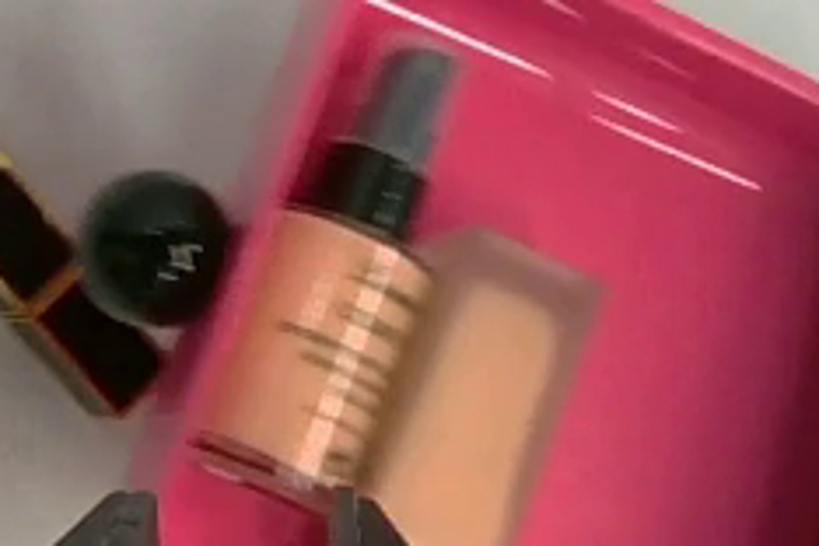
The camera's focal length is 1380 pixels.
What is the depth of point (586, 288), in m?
0.278
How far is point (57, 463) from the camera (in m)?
0.371
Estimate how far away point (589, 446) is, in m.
0.293
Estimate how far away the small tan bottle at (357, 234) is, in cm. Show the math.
Physical span ≈ 9.2 cm
Edges: (269, 487), (421, 51)
Span in the image = sqrt((421 - 269)^2 + (487 - 51)^2) = 462 px
Depth = focal length * physical span / span in the image = 1380 * 9.2 / 462 = 27.5 cm
